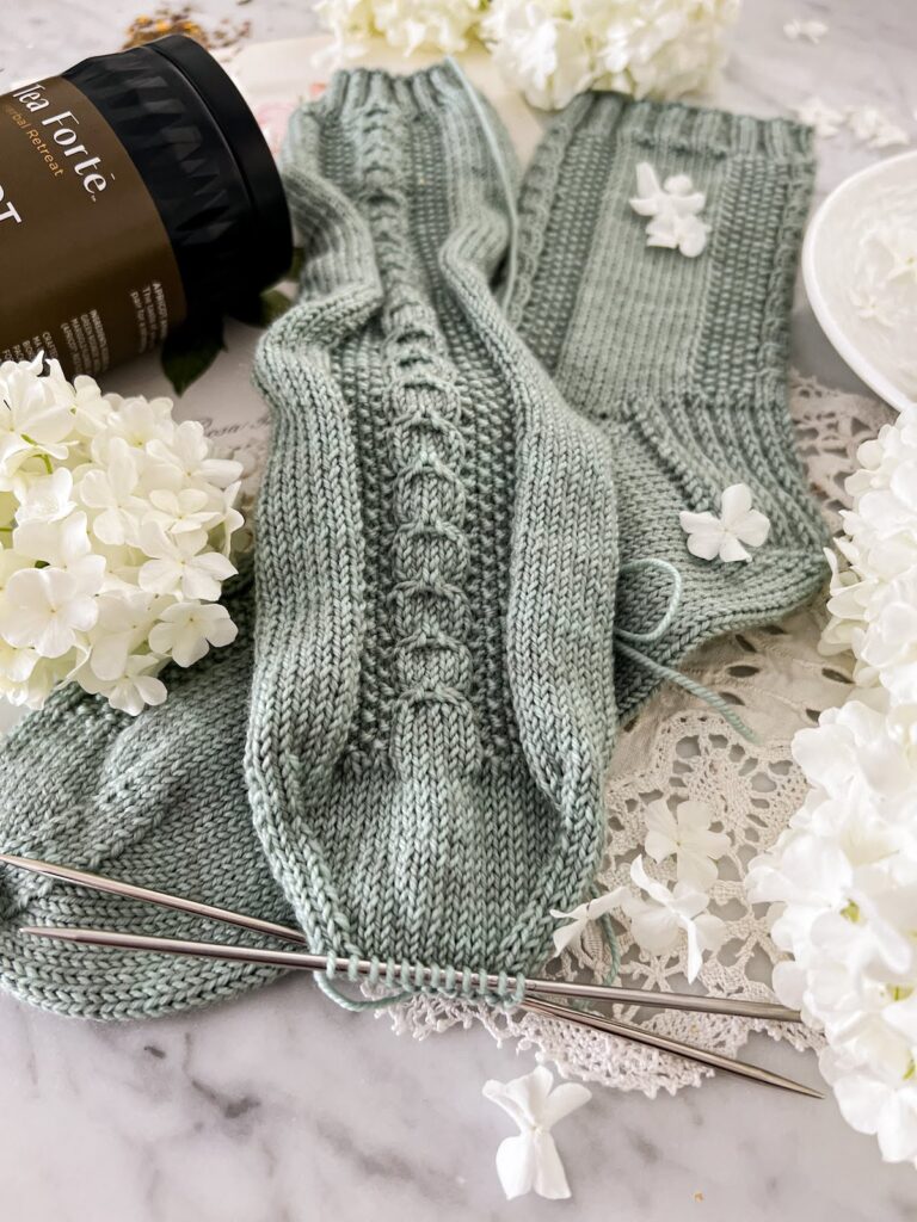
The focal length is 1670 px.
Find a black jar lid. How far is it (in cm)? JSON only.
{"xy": [196, 164], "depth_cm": 39.7}
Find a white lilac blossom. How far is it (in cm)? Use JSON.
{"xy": [653, 915], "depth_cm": 34.1}
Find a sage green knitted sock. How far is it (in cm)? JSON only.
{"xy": [423, 559], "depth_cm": 36.9}
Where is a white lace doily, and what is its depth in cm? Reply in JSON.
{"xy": [708, 777], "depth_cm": 37.2}
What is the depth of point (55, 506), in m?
0.341
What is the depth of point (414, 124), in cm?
47.0
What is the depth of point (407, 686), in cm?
35.9
